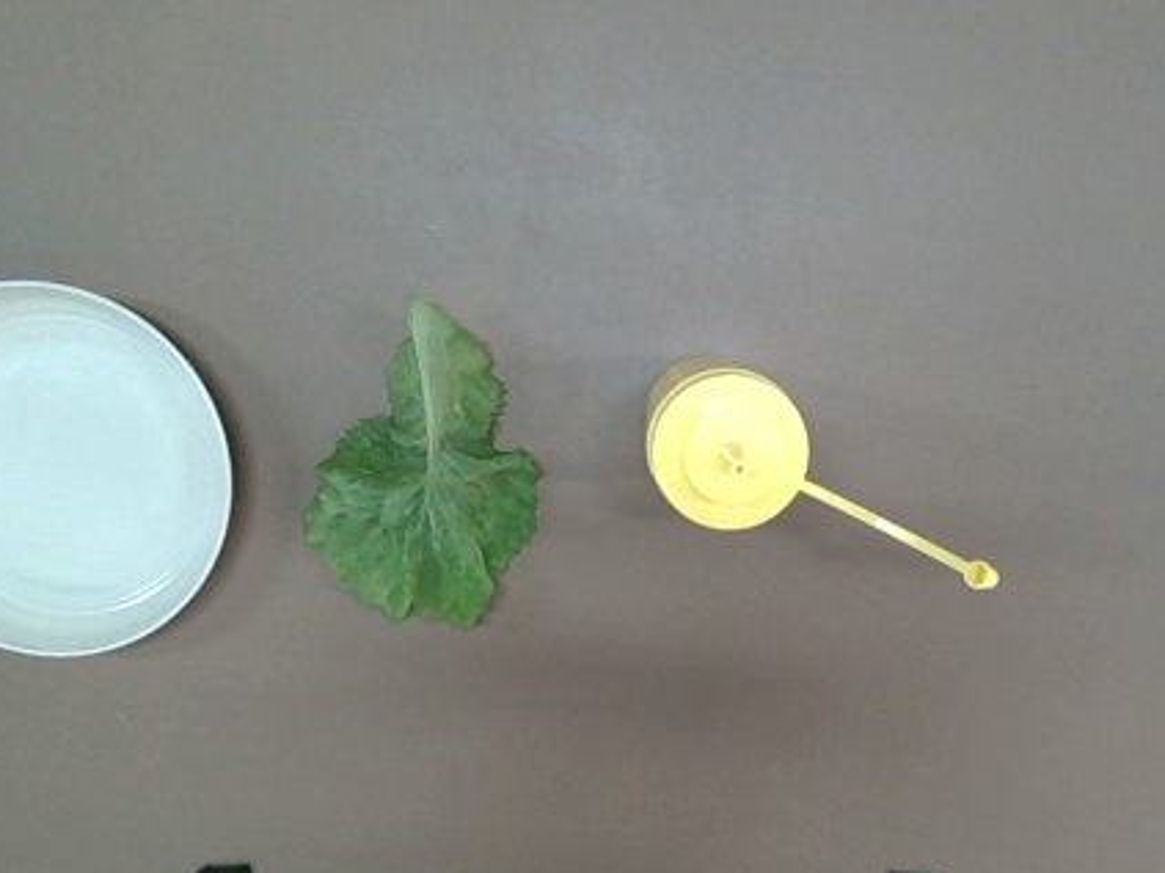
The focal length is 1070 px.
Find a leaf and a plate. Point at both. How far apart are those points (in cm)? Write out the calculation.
Leaf: at (420, 513), depth ≈ 56.4 cm
Plate: at (34, 439), depth ≈ 56.8 cm
Difference in the image plane ≈ 21.3 cm
Depth difference = 56.8 − 56.4 = 0.4 cm
Distance = √(difference in the image plane² + depth difference²) = √(21.3² + 0.4²) = 21.3 cm
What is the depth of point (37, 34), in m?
0.539
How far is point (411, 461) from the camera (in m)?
0.562
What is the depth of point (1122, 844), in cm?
61.8
